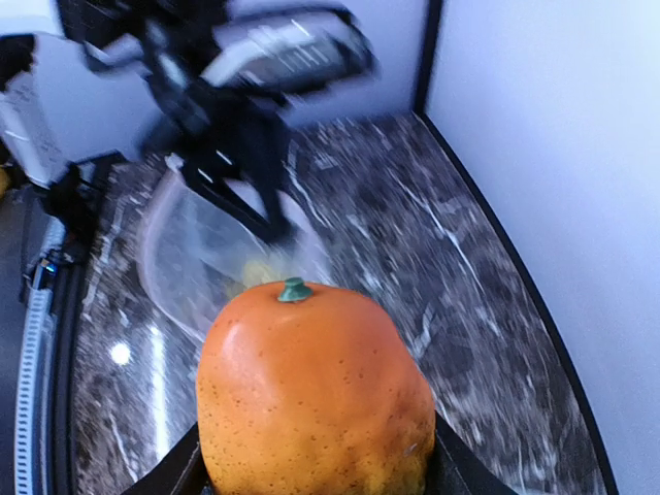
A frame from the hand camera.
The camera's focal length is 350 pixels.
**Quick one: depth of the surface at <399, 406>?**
6.9 centimeters.

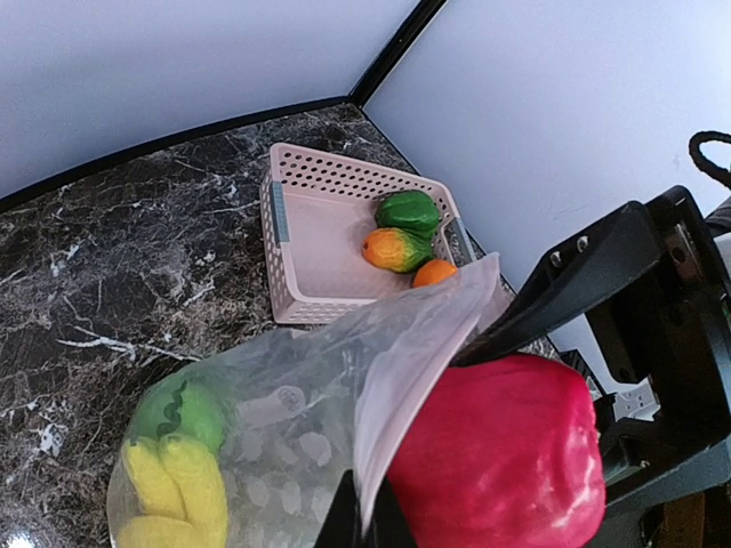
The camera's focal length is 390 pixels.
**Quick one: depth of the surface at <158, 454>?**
21.2 centimeters.

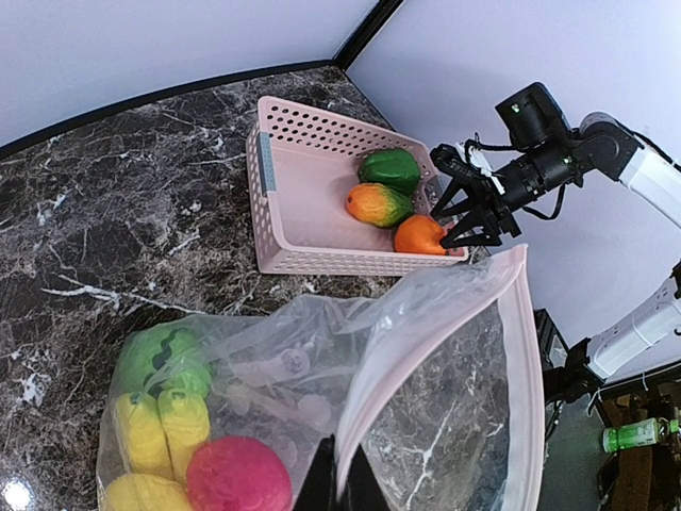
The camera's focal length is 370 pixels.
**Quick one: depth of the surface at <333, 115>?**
46.4 centimeters.

